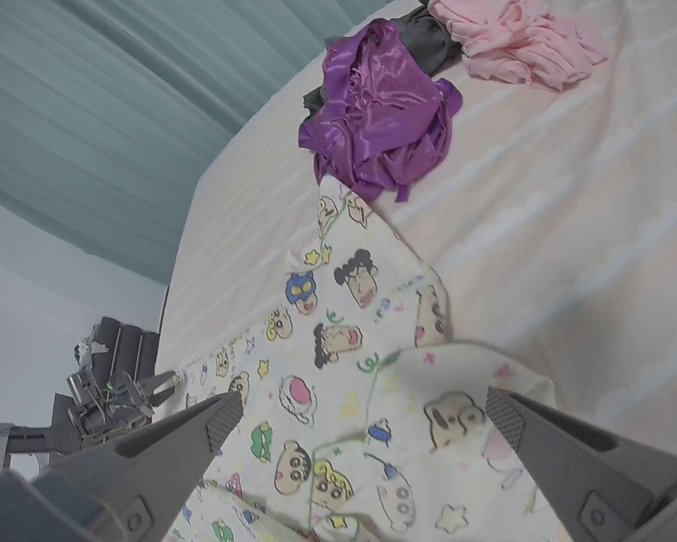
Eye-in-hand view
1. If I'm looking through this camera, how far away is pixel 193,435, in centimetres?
6 centimetres, roughly.
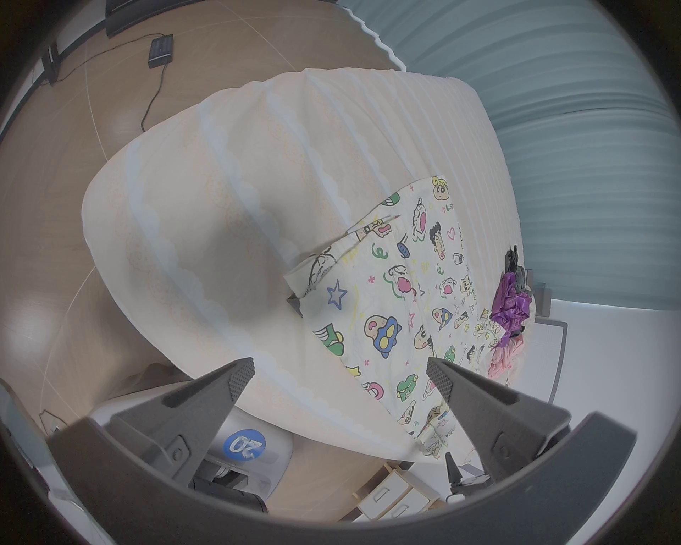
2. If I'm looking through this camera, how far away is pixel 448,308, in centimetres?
30 centimetres, roughly.
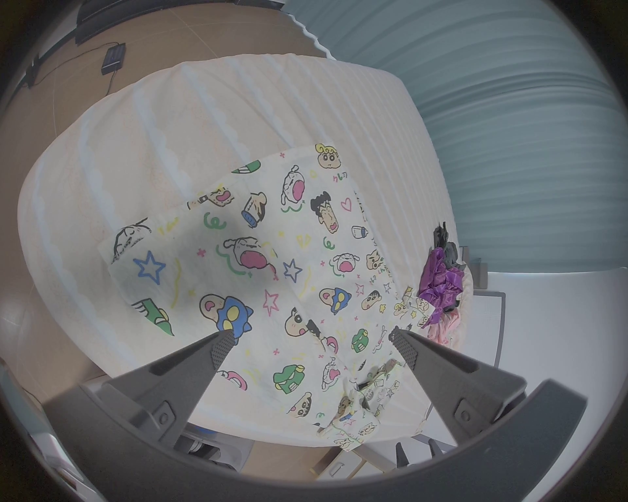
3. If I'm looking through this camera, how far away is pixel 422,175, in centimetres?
57 centimetres, roughly.
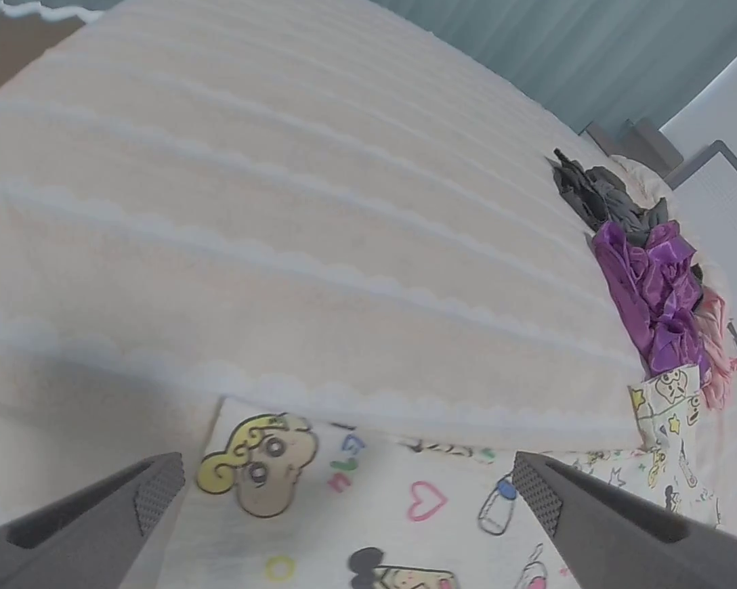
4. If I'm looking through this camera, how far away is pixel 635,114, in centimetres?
144 centimetres, roughly.
